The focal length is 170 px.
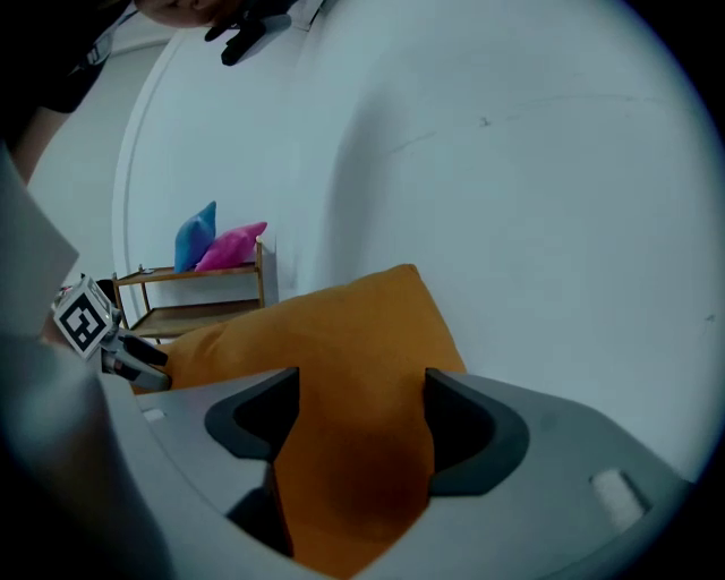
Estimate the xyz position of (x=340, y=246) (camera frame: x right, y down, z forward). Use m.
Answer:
(-0.054, -0.107, 0.414)

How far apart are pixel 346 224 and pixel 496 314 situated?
0.34 m

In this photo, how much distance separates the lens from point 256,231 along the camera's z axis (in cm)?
68.6

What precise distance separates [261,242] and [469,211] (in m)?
0.70

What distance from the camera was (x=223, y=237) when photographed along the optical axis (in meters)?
0.56

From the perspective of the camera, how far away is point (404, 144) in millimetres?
216

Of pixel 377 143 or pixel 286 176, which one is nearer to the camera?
pixel 377 143

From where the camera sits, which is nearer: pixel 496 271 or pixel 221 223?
pixel 496 271

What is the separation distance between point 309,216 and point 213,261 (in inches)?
16.95

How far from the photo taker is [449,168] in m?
0.17

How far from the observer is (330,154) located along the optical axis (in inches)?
16.75

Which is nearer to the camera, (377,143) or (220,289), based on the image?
(377,143)

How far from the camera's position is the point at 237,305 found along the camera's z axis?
2.676ft

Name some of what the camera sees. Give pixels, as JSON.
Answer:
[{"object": "plain white wall", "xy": [510, 170]}]

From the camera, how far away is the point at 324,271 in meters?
0.51

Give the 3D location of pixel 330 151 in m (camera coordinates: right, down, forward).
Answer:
(-0.096, -0.416, 0.426)

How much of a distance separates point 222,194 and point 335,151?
2.396 feet

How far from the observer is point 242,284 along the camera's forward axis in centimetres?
82.2
